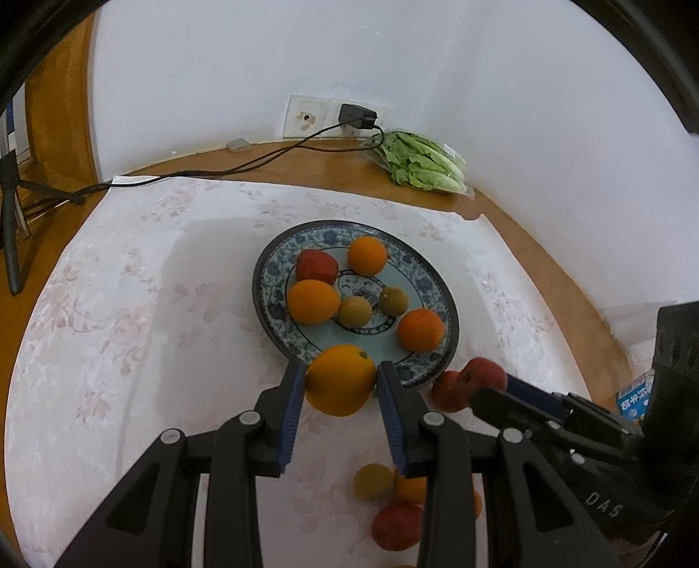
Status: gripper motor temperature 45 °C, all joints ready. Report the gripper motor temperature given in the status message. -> 45 °C
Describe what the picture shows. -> A table with a pale floral cloth holds a plate of round fruits, with more fruit nearby, a bag of leafy greens by the wall, and black gripper parts in the foreground.
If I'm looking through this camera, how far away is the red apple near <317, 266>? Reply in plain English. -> Estimated at 20.0 centimetres.
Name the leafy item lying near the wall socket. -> Green lettuce in a clear bag
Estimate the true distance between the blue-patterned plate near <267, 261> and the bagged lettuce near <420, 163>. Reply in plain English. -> It's about 36.4 centimetres.
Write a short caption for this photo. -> A black gripper holds a round orange fruit in front of a patterned plate of fruit.
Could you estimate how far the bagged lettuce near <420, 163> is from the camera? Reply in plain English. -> About 42.1 centimetres.
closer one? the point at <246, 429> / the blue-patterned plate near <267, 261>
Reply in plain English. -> Pretty sure it's the point at <246, 429>.
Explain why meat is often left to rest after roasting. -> Resting helps the meat keep its juices when it is cut.
